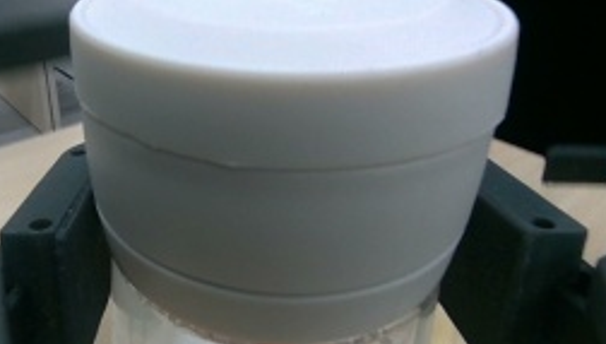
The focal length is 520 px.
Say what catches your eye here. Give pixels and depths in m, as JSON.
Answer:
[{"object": "jar", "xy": [294, 121], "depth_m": 0.053}]

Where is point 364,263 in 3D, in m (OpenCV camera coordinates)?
(0.007, 0.011, 0.065)

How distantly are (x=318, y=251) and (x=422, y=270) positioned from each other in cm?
1.8

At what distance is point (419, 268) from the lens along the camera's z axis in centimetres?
7.2

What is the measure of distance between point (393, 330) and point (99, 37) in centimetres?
5.4

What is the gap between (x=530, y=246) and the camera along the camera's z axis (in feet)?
0.257

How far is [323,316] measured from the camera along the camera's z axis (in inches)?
2.67

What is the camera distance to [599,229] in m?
0.503

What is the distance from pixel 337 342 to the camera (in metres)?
0.071

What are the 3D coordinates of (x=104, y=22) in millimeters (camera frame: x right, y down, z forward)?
(-24, -18, 59)

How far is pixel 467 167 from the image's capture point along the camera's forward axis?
0.069 meters

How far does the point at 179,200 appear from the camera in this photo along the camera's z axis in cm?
5.9

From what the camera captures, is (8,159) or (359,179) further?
(8,159)

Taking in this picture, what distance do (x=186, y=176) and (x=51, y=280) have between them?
2.9 centimetres

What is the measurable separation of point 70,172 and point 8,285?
0.021 meters

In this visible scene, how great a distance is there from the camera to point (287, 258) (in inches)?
2.43
